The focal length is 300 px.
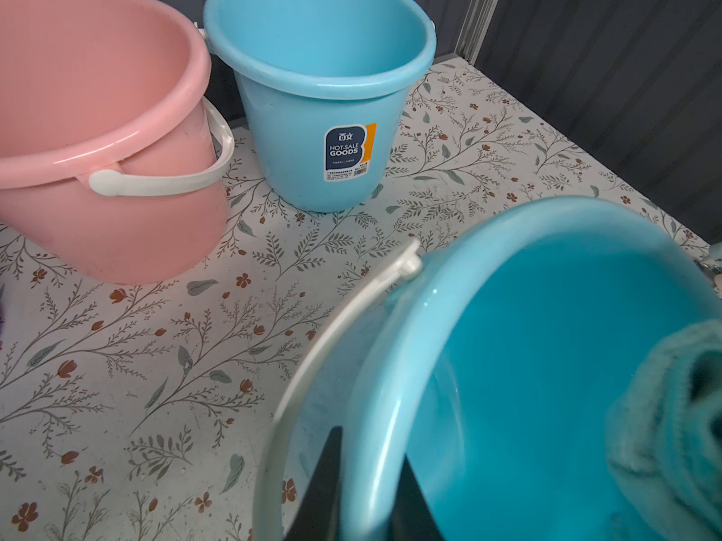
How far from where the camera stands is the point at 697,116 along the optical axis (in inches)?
17.84

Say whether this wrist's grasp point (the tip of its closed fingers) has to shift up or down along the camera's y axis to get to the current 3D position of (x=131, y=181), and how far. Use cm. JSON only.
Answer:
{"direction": "up", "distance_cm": 10.3}

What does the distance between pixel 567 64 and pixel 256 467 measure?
0.757m

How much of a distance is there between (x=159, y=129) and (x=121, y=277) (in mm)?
173

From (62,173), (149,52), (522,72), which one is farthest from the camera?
(522,72)

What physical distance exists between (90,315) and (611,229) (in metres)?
0.421

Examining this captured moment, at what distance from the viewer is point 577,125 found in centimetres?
58.5

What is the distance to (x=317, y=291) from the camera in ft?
1.144

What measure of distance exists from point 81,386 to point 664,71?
83.5 centimetres

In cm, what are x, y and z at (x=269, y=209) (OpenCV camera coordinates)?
(-11.9, -7.4, 39.7)

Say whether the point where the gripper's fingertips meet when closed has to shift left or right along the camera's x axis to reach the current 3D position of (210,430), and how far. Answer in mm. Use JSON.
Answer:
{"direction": "left", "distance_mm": 135}

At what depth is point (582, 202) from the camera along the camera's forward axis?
0.332ft

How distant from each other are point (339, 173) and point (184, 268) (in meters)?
0.196

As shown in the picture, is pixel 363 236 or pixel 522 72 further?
pixel 522 72

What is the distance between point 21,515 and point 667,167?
34.82 inches

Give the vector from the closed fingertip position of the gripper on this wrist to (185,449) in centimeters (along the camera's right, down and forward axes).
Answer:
(-15.2, 9.5, 16.8)

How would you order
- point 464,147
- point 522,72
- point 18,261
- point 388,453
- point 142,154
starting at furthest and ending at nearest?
point 522,72 > point 464,147 > point 18,261 > point 142,154 > point 388,453

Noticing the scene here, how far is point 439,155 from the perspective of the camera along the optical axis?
0.489m

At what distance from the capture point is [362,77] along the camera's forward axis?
24.6 centimetres

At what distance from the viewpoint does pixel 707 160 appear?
1.522 feet

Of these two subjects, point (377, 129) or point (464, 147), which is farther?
point (464, 147)

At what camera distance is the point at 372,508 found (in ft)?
0.204

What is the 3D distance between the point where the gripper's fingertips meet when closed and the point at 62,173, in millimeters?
215

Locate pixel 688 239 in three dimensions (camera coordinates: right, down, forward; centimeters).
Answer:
(49.5, -4.5, 45.8)

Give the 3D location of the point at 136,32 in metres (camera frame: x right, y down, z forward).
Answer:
(-0.196, -0.195, 0.264)

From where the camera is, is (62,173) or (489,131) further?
(489,131)

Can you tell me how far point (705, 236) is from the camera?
50.0 centimetres
